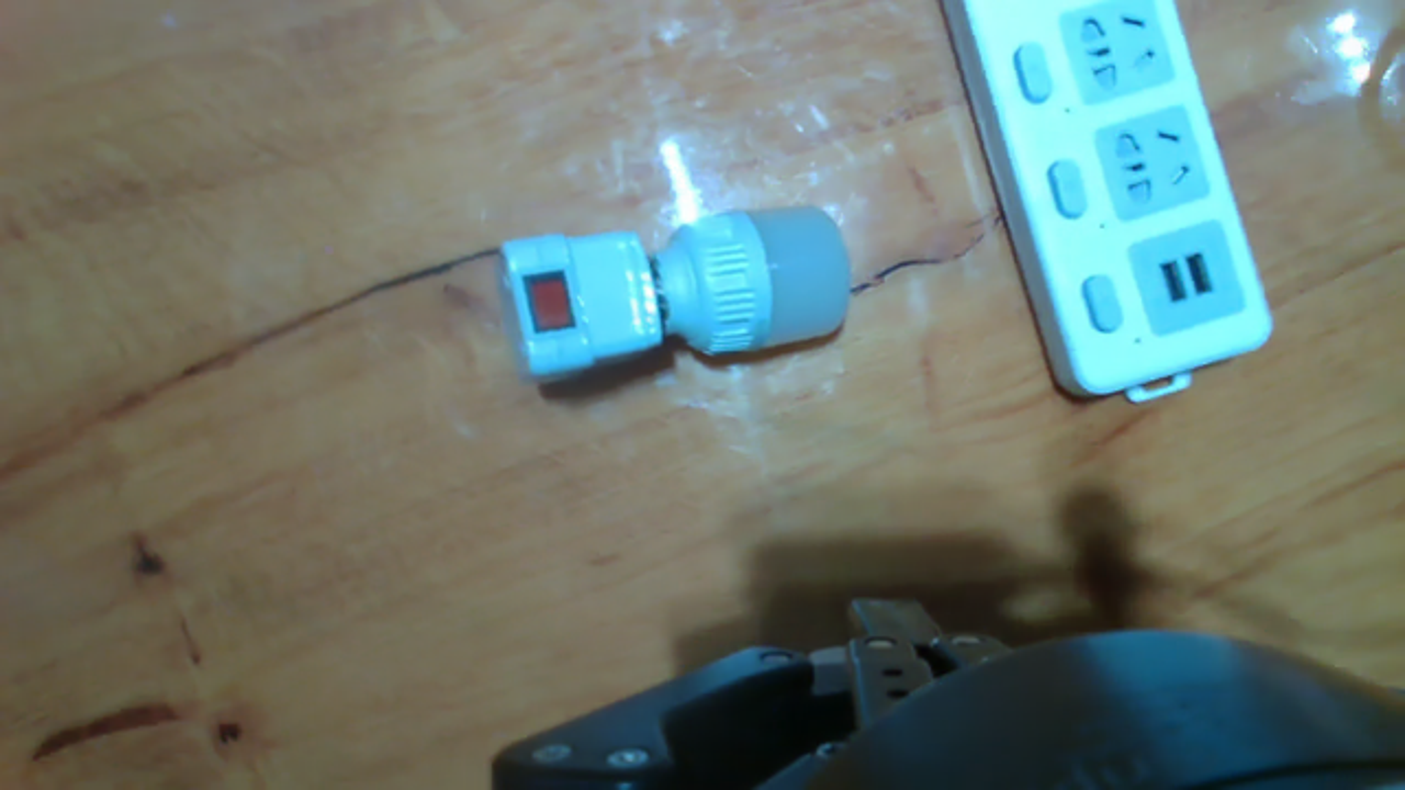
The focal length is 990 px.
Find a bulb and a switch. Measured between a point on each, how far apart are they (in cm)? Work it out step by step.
Bulb: pixel (738, 288), depth ≈ 32.8 cm
Switch: pixel (1032, 66), depth ≈ 34.6 cm
Difference in the image plane ≈ 12.9 cm
Depth difference = 34.6 - 32.8 = 1.8 cm
Distance = sqrt(difference in the image plane^2 + depth difference^2) = sqrt(12.9^2 + 1.8^2) = 13.0 cm
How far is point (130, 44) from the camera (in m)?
0.386
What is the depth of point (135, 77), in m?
0.386
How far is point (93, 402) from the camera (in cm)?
38.9
